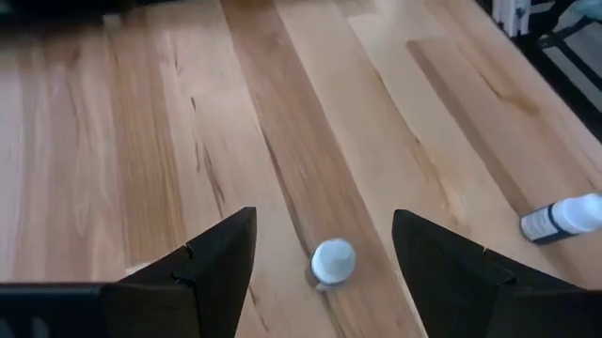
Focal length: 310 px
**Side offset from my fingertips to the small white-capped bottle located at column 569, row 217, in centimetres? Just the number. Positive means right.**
12.3

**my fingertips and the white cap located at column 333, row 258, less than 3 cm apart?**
yes

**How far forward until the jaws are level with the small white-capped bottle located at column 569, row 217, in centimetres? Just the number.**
3.8

